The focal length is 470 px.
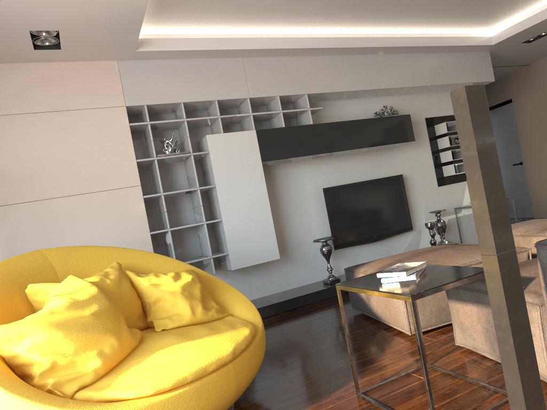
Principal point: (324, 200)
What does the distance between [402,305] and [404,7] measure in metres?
3.03

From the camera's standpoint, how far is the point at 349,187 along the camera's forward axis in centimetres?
531

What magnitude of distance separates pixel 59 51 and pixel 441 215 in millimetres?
4511

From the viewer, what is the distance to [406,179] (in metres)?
5.86

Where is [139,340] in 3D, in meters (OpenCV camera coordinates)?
(-0.89, 0.67, 2.25)

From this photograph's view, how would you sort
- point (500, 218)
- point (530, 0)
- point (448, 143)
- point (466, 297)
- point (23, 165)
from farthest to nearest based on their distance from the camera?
point (448, 143) > point (530, 0) > point (23, 165) > point (466, 297) > point (500, 218)

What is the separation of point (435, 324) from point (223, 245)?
88.8 inches

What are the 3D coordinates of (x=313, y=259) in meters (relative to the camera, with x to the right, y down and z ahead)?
(-0.13, 0.65, 5.18)

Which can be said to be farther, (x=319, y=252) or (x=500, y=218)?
(x=319, y=252)

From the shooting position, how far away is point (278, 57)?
4.77 metres

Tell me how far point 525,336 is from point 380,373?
1.11 meters

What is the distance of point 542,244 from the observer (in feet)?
6.08

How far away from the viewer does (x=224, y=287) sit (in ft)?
9.87

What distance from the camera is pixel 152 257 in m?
3.03

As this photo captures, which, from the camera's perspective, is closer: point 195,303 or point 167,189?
point 195,303

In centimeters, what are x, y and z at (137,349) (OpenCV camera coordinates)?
(-88, 70, 219)

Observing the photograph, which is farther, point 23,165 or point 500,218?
point 23,165

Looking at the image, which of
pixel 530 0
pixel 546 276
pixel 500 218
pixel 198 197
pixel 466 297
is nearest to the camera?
pixel 500 218

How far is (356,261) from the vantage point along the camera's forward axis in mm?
5420

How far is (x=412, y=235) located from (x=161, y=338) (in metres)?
4.00

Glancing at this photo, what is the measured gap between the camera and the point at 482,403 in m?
2.01

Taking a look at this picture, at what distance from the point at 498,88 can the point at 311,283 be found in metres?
5.38

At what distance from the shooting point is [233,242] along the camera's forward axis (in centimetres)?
439
